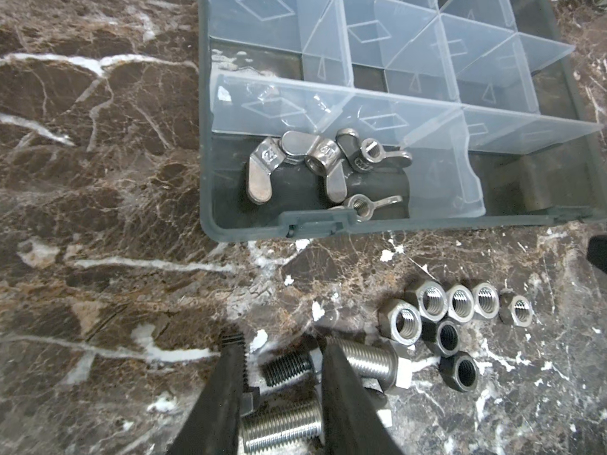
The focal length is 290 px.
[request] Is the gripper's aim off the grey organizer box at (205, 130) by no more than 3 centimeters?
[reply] No
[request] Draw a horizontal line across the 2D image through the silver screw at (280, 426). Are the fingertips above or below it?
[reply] Above
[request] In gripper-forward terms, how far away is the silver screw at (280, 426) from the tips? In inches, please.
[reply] About 0.7 inches
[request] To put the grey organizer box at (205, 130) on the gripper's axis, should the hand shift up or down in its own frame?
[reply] Up
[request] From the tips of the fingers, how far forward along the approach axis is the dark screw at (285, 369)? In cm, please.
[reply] About 3.7 centimeters
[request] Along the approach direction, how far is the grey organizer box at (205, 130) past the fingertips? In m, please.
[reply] About 0.068 meters
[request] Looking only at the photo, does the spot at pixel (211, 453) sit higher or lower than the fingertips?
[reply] Lower
